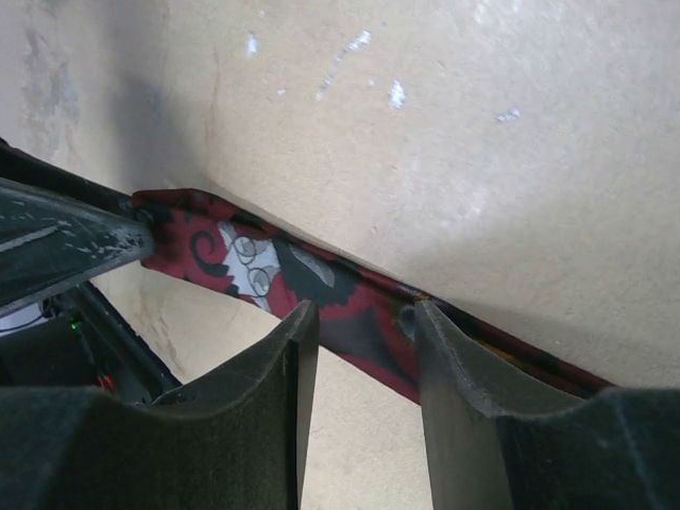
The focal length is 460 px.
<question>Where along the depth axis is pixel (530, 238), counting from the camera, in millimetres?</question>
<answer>125 mm</answer>
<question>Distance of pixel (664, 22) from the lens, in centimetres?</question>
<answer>9 cm</answer>
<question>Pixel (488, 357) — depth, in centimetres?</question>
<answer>9 cm</answer>
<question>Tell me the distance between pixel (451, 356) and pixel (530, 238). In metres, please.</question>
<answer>0.05 m</answer>
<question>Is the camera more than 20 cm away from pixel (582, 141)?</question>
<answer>no</answer>
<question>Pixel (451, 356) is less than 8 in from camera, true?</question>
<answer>yes</answer>
